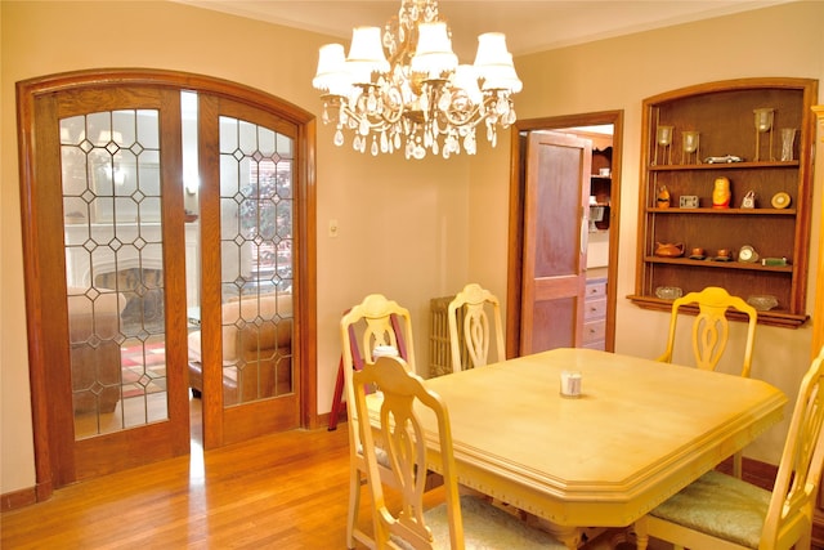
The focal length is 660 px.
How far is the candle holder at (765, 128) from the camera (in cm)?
356.8
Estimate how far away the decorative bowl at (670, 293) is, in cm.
396.7
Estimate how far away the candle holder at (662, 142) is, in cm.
397.9
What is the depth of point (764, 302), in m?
3.570
